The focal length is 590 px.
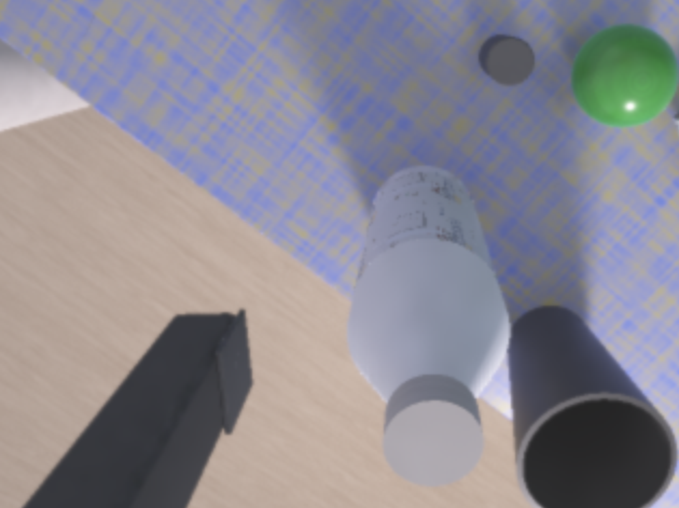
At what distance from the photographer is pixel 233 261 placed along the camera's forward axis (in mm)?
1248

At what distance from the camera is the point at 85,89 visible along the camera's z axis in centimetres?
36.3

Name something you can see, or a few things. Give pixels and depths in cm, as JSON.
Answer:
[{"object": "cup", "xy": [589, 440], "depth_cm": 34.8}, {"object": "bottle", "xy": [427, 323], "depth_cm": 20.6}, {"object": "cylinder", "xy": [507, 59], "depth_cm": 28.6}, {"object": "ball", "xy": [624, 76], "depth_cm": 26.8}]

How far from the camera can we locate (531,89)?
1.076ft

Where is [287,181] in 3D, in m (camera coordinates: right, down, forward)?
(-0.030, -0.046, 0.370)

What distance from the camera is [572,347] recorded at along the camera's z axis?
1.060 ft

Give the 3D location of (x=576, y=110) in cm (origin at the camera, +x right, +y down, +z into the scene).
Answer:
(14.4, -8.6, 32.9)

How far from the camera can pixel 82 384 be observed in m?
1.40

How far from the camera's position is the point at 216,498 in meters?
1.49

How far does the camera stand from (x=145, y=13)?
1.117 feet

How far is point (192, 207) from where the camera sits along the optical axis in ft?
3.98
